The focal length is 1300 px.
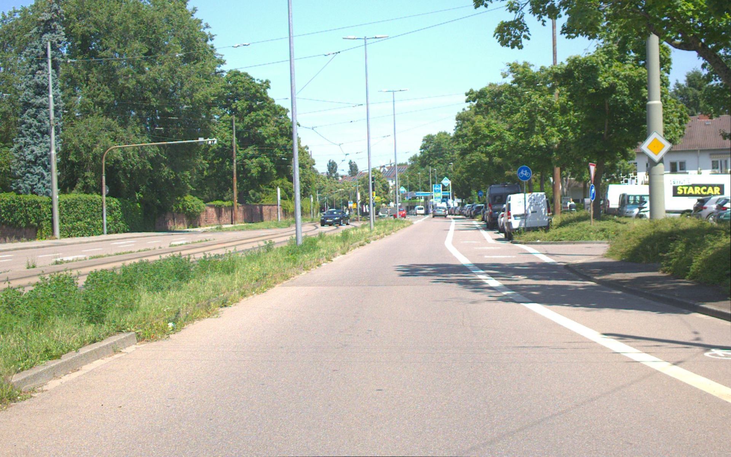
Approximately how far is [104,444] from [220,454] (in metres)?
0.84

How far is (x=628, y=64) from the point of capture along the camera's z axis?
157 ft

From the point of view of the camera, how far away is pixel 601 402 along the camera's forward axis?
394 inches

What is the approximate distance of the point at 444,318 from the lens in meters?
16.9

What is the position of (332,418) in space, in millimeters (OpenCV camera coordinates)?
(-215, 1383, 9330)

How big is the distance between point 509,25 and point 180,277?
34.1 feet

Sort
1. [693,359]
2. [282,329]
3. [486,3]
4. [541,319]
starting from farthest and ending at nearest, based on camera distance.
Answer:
[486,3] → [541,319] → [282,329] → [693,359]

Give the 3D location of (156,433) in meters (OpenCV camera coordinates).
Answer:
(-1.39, 1.40, 8.81)

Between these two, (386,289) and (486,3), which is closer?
(386,289)

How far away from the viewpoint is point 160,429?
8.89 meters

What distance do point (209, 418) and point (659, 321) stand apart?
8447 mm

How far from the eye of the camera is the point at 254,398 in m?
10.2

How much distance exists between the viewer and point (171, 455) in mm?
7967

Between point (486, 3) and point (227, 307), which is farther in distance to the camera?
point (486, 3)

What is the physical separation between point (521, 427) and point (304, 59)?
96.0 feet

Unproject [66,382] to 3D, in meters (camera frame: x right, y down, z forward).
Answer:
(-2.53, 1.34, 11.10)

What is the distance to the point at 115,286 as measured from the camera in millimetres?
17630

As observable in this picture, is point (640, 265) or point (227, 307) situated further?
point (640, 265)

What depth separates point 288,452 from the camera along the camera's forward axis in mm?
8107

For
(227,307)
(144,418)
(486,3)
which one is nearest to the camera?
(144,418)

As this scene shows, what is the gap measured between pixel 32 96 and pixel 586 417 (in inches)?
2739

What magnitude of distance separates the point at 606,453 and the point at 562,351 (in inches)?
211

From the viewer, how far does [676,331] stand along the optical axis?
49.7 ft
